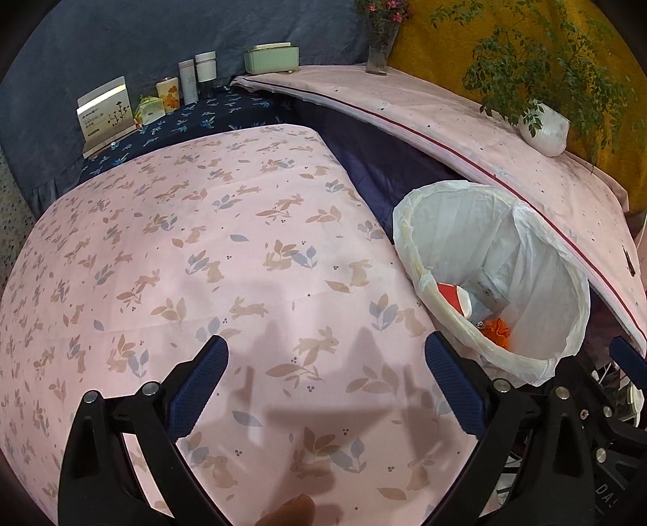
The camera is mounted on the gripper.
Prompt: Which of the point at 214,215 and the point at 510,128 is at the front, depth-wise?
Response: the point at 214,215

Prompt: Which of the point at 491,240 and the point at 358,320 is at the front, depth-wise?
Response: the point at 358,320

Prompt: Which of the point at 370,443 and the point at 256,100 is at the front, depth-wise?
Response: the point at 370,443

Prompt: I want to know how far the point at 274,127 is from the camera. (Unit: inches) Roughly is fine.
Response: approx. 16 inches

Prompt: Report the point-to-point distance between the point at 256,100 and the point at 358,320. (Unit: inches) Roughly is fine.
Response: approx. 32 inches

Prompt: what is distance between the point at 510,128 and the point at 214,215
(Unit: inches) Roughly is fine.
Response: approx. 32 inches

